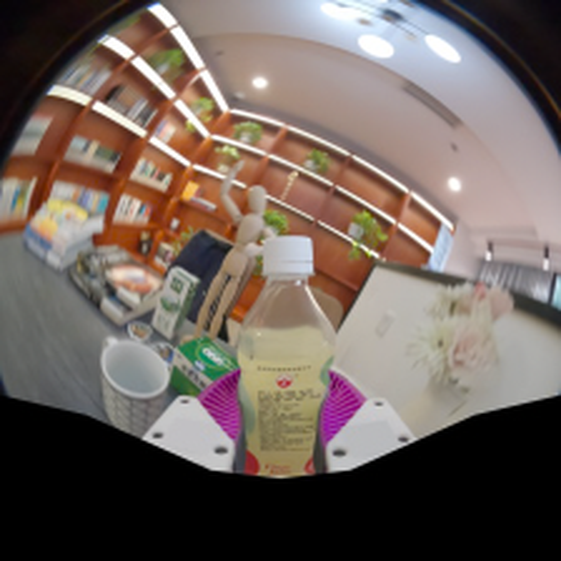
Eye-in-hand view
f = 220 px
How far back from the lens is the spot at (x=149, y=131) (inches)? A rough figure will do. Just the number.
52
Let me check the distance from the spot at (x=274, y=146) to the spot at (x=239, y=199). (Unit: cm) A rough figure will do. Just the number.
73
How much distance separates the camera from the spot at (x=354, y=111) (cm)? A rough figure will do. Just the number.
153
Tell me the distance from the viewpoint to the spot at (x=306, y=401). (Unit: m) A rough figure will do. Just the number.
0.11
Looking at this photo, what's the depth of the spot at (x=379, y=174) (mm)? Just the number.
2089
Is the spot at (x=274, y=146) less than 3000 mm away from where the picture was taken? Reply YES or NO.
YES
